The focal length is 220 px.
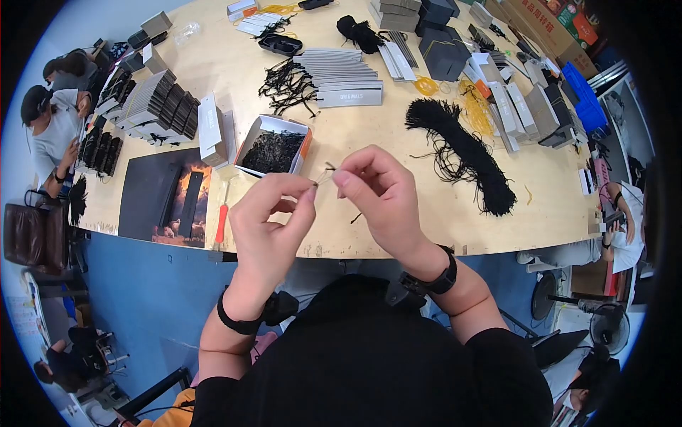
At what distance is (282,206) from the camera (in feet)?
0.763

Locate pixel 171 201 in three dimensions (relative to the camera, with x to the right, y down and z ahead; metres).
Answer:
(-0.306, -0.021, 0.350)

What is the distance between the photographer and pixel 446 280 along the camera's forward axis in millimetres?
227

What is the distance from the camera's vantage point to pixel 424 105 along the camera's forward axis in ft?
1.238

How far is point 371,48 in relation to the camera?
397 millimetres

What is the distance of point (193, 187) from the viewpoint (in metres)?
0.361

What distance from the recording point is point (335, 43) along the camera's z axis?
1.382 feet

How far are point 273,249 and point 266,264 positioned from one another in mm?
17

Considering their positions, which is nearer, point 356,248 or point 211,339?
point 211,339

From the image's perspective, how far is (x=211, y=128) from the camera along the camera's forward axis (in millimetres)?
319

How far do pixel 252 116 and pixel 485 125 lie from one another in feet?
1.692

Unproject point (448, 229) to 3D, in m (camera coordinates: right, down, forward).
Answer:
(0.218, 0.030, 0.349)

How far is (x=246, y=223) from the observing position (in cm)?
17.1

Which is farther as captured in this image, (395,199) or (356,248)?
(356,248)

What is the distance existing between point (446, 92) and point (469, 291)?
41.5cm

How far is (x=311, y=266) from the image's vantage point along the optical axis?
1.597 feet

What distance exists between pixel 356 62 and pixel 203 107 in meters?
0.317

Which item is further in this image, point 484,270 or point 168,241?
point 484,270

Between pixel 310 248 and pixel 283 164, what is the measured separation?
0.485 feet

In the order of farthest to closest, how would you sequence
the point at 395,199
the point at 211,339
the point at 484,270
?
1. the point at 484,270
2. the point at 211,339
3. the point at 395,199

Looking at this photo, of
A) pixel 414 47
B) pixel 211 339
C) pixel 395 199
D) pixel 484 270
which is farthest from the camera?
pixel 484 270

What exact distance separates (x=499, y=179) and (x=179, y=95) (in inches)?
25.88

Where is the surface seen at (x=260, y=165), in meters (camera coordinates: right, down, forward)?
(-0.115, -0.081, 0.358)
